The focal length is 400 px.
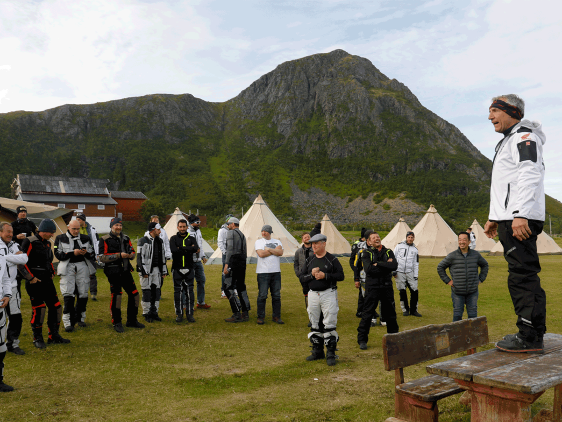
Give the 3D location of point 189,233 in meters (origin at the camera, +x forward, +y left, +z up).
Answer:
(9.07, 2.10, -0.52)

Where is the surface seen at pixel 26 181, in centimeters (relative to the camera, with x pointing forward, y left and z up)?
(5774, 3754, 429)

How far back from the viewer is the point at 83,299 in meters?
7.51

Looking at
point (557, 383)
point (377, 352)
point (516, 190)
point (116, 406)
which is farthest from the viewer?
point (377, 352)

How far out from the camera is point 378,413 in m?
4.08

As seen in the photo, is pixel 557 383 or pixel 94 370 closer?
pixel 557 383

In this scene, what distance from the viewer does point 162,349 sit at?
6.56 metres

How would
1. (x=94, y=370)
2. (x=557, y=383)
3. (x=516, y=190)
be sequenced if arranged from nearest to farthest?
(x=557, y=383)
(x=516, y=190)
(x=94, y=370)

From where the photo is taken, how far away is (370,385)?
4943mm

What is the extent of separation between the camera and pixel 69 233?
7.35 meters

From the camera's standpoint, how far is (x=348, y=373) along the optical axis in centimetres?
545

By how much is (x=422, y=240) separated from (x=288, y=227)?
45.5 meters

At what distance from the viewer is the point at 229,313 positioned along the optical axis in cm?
958

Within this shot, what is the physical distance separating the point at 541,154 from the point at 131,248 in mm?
6984

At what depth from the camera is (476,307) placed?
717cm

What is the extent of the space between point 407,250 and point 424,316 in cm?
164

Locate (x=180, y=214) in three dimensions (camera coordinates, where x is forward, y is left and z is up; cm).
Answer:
(2592, 657, -24)

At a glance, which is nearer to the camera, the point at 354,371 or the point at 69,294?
the point at 354,371

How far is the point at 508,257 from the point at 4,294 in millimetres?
5460

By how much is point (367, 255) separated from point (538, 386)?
470 centimetres

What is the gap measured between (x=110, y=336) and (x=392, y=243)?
2312 centimetres

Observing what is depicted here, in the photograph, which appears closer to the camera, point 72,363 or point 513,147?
point 513,147

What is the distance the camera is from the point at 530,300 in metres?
3.05
